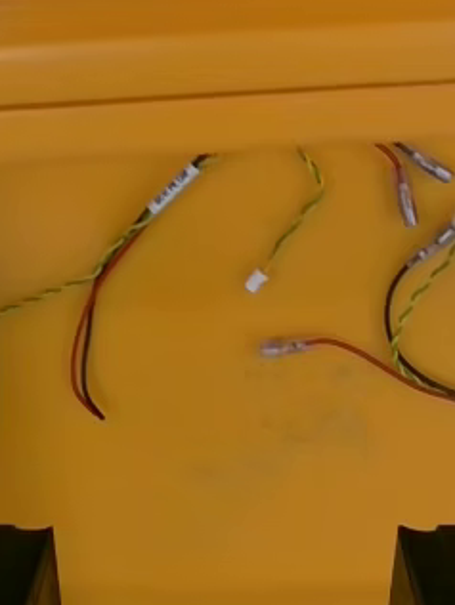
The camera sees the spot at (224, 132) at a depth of 0.193 metres.
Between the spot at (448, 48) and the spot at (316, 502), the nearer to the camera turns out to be the spot at (448, 48).
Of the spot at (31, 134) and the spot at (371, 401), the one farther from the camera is the spot at (371, 401).
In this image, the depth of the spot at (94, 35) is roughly 0.190 metres.
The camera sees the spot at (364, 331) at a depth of 0.296 metres.
